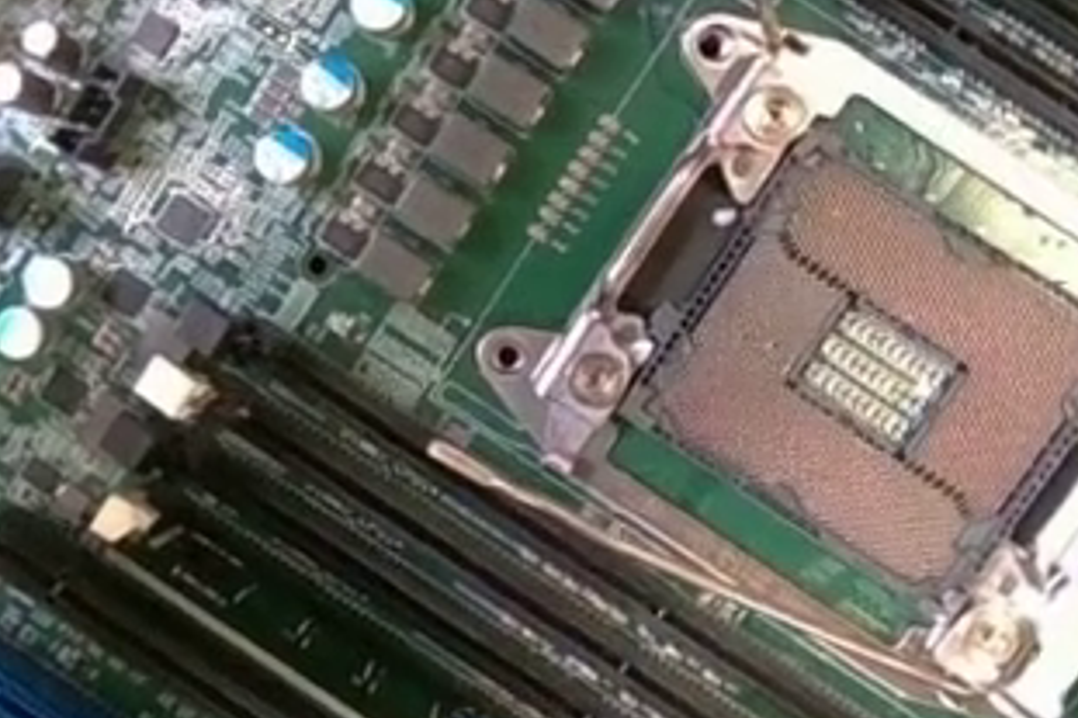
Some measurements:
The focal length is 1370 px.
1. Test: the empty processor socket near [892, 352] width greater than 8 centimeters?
nope
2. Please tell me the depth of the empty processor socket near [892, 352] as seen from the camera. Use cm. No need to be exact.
20
